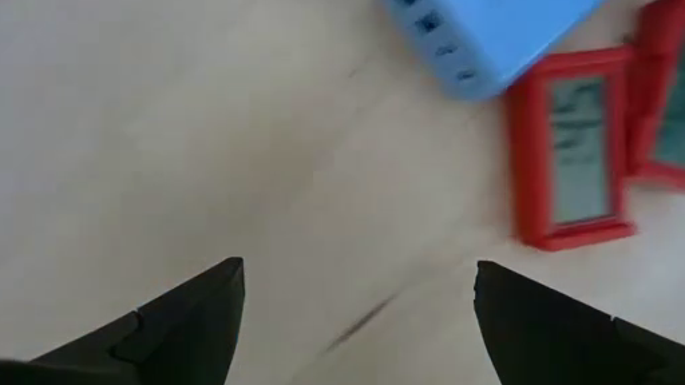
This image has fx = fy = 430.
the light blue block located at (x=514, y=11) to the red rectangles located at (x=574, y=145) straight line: 5.0 cm
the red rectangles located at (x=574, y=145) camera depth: 14.5 cm
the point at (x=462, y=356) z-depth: 15.7 cm
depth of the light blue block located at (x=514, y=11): 12.1 cm
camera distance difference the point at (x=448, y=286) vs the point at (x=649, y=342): 8.6 cm
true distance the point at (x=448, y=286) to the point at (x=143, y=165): 10.9 cm
